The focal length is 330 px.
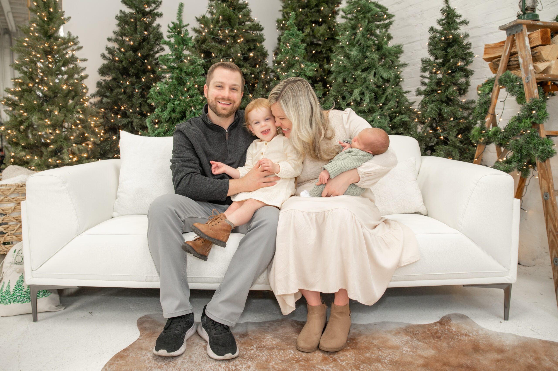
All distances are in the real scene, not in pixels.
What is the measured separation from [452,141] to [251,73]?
6.77 feet

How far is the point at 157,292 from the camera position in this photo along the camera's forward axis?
206cm

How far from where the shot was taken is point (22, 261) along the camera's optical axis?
5.97 ft

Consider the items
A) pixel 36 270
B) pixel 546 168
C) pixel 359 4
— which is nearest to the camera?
pixel 36 270

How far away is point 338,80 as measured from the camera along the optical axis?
2.95 metres

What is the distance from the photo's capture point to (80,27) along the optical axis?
392 centimetres

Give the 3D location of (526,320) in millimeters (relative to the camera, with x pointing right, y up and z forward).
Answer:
(1265, -688, 1706)

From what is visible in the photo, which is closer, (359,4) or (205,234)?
(205,234)

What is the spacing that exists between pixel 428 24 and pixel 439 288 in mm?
2413

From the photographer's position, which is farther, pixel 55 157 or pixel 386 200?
pixel 55 157

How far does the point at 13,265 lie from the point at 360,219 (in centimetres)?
184

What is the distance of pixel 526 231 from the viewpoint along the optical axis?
2576 mm

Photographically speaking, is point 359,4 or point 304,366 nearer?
point 304,366

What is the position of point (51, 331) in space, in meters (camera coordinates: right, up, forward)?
(-1.09, -0.70, 1.60)

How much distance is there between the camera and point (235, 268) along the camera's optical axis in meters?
1.47

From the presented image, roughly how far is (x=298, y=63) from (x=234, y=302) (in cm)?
254

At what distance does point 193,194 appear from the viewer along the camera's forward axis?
176cm

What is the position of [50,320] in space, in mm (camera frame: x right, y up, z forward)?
(-1162, -687, 1701)

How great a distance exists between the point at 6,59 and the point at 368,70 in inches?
222

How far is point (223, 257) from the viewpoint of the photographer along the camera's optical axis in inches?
63.6

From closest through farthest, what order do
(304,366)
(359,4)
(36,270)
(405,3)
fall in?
1. (304,366)
2. (36,270)
3. (359,4)
4. (405,3)

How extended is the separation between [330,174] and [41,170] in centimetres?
292

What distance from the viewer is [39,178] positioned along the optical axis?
5.33ft
